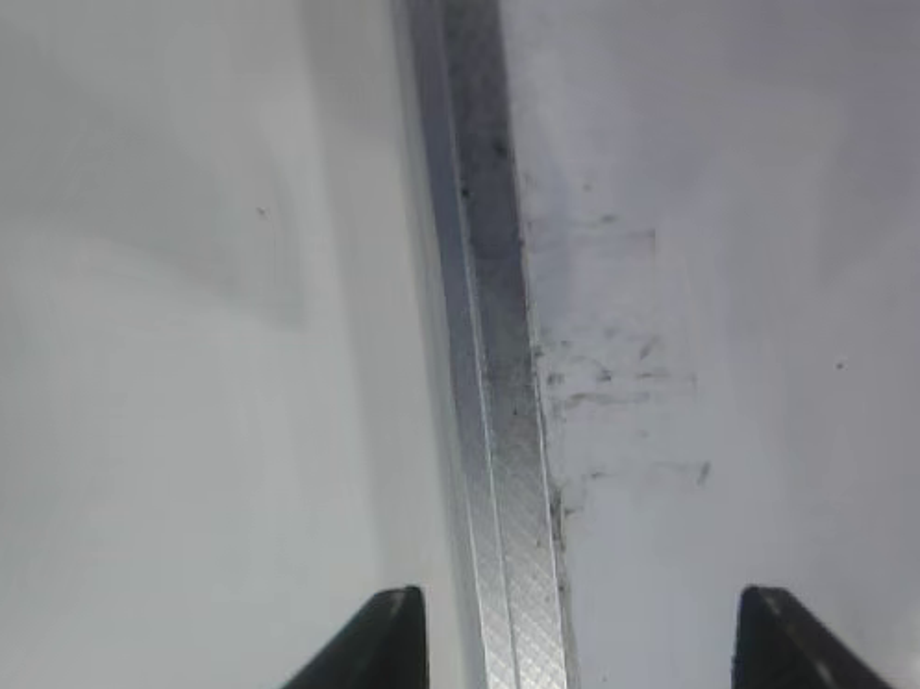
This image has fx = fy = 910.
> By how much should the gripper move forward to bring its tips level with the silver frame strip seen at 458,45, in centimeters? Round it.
roughly 7 centimeters
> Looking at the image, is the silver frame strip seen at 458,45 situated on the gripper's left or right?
left
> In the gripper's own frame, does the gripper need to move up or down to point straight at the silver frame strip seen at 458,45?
up
